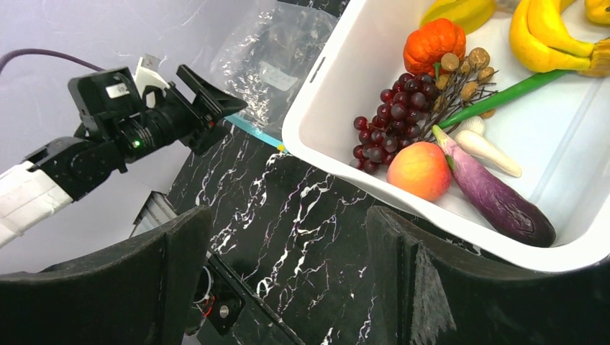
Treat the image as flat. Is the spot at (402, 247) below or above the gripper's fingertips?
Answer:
In the image, the spot at (402, 247) is below the gripper's fingertips.
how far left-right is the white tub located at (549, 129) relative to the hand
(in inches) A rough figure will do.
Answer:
Estimate: 12 inches to the right.
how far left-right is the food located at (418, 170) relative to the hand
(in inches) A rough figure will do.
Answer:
Estimate: 5 inches to the right.
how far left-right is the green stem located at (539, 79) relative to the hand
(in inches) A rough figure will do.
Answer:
Estimate: 11 inches to the right.
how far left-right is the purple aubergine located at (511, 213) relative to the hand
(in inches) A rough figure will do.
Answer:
Estimate: 9 inches to the right.
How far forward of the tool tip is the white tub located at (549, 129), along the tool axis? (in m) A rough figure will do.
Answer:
Roughly 0.18 metres.
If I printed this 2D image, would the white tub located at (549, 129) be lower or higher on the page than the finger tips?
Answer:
In the 2D image, the white tub located at (549, 129) appears higher than the finger tips.
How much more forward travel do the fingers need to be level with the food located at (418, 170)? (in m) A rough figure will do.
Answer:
Close to 0.14 metres.
